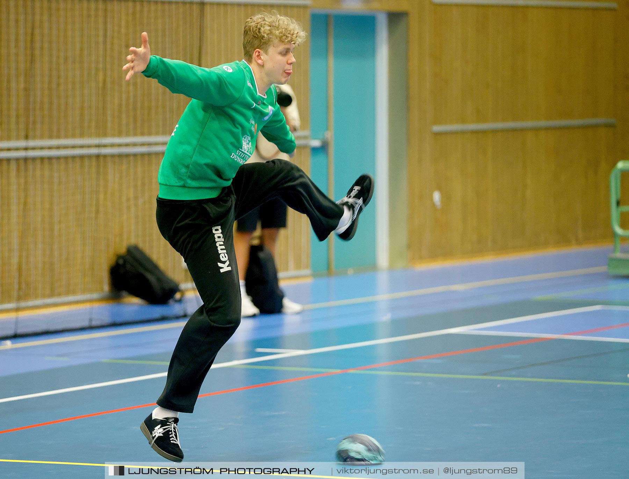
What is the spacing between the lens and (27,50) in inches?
668

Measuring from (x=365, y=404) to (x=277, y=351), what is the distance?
3.20m

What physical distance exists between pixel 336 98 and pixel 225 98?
48.0 ft

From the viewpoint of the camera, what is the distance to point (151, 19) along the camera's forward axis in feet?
59.4

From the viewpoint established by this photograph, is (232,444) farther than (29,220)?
No

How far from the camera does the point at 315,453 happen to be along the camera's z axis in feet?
28.3

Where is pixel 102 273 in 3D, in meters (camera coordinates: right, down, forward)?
(-1.91, 0.31, 18.17)

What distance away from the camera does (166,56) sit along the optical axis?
17.4m

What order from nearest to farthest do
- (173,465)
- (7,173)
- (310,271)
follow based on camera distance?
1. (173,465)
2. (7,173)
3. (310,271)

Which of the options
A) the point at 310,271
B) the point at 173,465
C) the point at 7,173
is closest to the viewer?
the point at 173,465

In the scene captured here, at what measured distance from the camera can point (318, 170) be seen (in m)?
22.3

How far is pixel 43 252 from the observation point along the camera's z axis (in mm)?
17422

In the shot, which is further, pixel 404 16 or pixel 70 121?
pixel 404 16

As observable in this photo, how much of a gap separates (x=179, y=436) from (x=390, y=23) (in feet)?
48.0

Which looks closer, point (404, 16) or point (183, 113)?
point (183, 113)

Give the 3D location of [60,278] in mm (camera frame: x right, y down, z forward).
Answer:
(-2229, 342, 17687)

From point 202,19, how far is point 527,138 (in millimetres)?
9179

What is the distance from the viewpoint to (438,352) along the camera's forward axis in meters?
13.3

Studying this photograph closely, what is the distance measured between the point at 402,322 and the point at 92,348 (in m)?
2.75

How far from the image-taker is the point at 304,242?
21.6m

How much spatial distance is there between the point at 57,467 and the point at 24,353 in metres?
5.81

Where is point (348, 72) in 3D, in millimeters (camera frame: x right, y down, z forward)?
(390, -1891, 22859)

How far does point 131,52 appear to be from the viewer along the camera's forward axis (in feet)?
24.1
